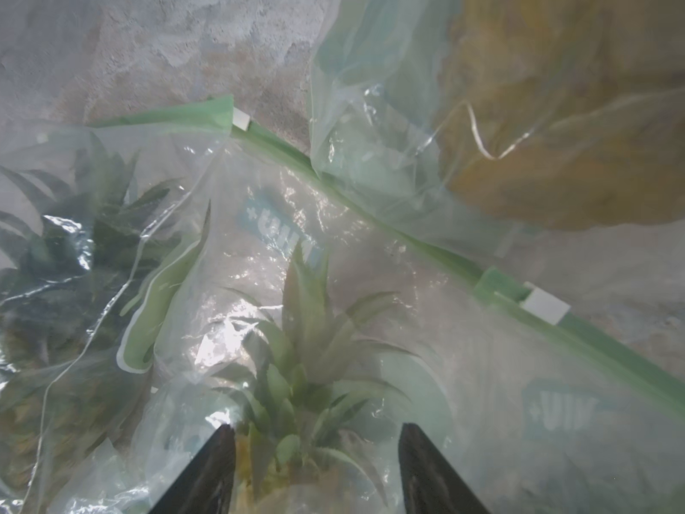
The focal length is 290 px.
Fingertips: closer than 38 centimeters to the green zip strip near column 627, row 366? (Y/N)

Y.

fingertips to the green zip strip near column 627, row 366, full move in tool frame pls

17.6 centimeters right / 2.9 centimeters down / 6.3 centimeters forward.

